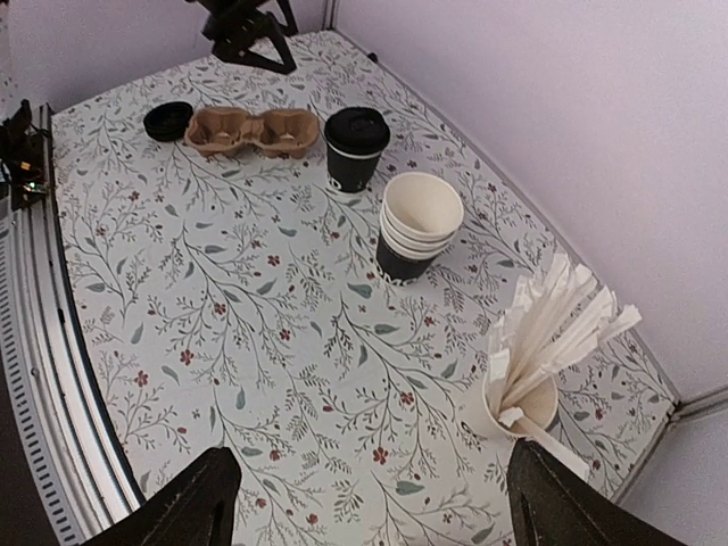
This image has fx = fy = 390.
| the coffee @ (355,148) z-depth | 18.8 inches. |
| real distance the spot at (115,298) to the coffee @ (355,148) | 14.6 inches. |
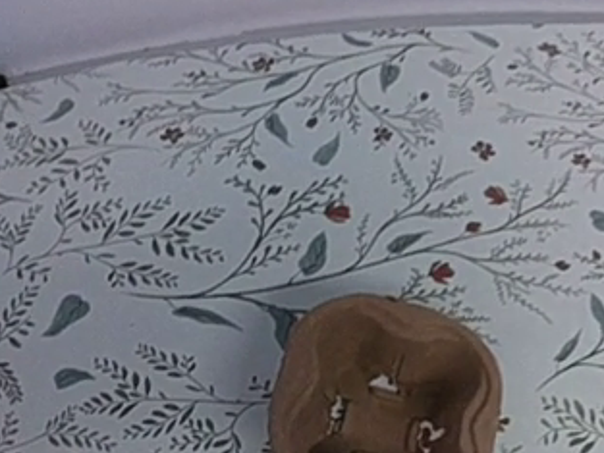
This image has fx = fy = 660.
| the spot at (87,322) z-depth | 14.2 inches. |
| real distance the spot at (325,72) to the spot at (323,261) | 6.5 inches. |
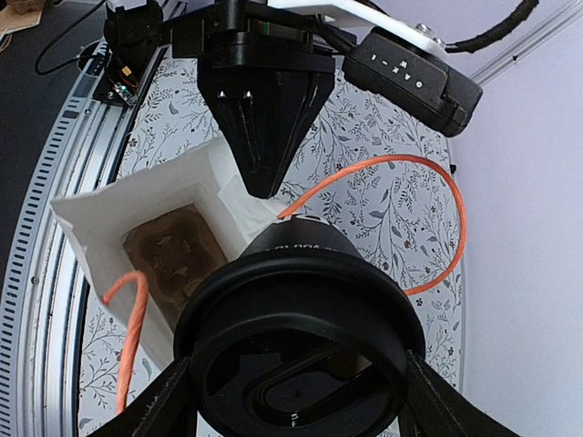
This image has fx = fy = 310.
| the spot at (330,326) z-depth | 3.0 inches. |
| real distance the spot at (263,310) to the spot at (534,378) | 25.1 inches. |
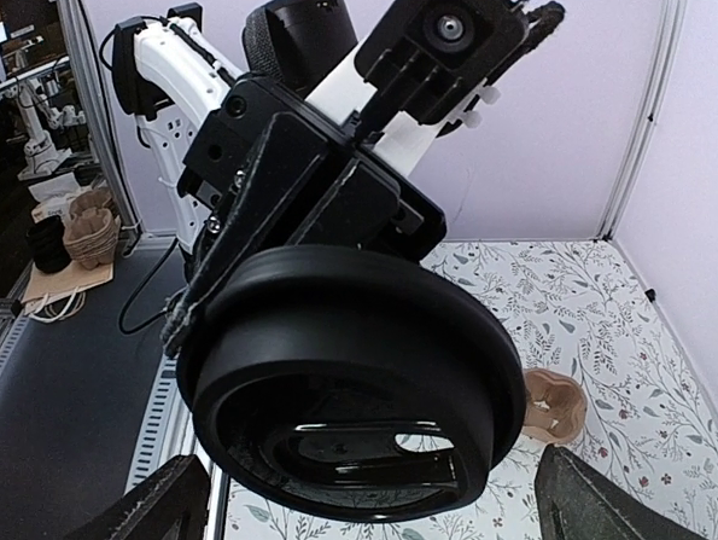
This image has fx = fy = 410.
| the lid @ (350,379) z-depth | 2.9 inches. |
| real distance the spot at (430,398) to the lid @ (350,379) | 0.6 inches. |
